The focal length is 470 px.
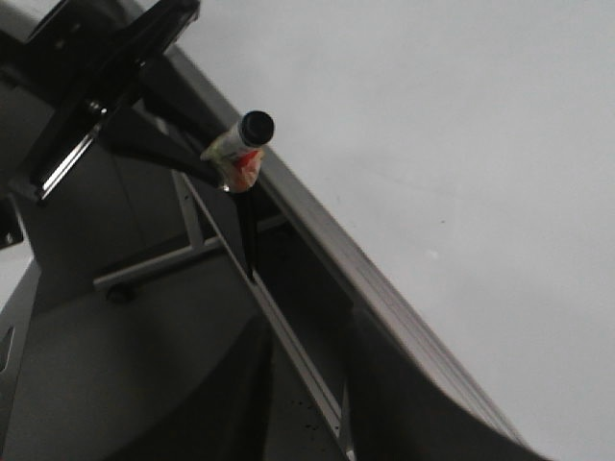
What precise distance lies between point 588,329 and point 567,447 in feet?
0.175

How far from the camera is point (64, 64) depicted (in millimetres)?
238

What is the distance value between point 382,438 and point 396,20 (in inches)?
12.22

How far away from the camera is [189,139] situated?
272 millimetres

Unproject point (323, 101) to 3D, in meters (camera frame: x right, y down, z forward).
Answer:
(0.009, -0.093, 0.367)

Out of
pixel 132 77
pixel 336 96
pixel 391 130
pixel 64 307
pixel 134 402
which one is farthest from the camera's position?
pixel 64 307

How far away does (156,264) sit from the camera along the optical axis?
4.655 ft

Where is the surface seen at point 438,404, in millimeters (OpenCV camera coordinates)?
(20, 29, 75)

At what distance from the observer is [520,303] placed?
0.789 ft

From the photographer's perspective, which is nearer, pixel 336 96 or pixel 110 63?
pixel 110 63

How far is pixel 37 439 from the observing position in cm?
112.5

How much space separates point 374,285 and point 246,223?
1.475 ft

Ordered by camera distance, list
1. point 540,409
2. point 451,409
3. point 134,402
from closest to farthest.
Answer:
point 451,409
point 540,409
point 134,402

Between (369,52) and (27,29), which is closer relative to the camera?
(27,29)

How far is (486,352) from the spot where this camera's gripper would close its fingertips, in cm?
16.0

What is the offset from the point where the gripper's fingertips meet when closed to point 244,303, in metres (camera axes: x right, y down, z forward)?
(-0.199, 0.216, 1.277)

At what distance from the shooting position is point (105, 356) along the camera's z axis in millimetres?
1281

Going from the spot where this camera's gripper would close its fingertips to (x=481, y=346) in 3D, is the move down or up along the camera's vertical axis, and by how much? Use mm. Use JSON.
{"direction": "down", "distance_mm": 34}

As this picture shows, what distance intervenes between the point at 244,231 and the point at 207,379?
657 millimetres

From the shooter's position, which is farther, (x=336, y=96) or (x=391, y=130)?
(x=336, y=96)

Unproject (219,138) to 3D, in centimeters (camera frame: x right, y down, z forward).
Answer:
(-5.0, -4.4, 25.6)

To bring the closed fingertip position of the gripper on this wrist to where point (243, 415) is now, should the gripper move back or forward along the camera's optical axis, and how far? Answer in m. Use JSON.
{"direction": "back", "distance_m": 0.027}

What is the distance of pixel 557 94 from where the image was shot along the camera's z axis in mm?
253

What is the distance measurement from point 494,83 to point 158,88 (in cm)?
19.3

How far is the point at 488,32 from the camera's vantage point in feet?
0.948

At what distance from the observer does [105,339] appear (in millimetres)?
1317

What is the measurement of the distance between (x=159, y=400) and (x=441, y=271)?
219 mm
